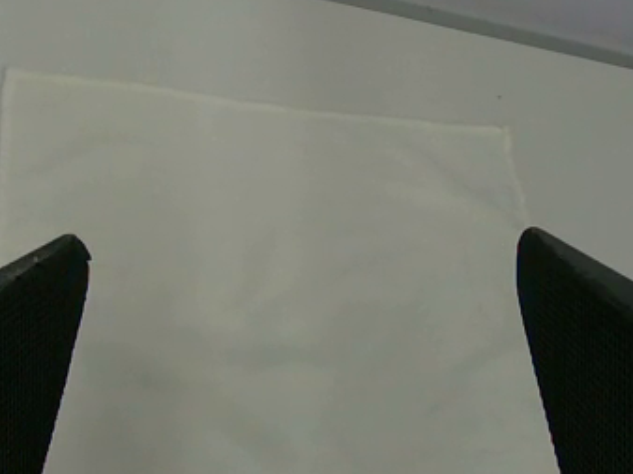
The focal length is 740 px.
how far till the fingertips are even with the cloth at pixel [302, 411]
(in cm)
Answer:
11.7 centimeters
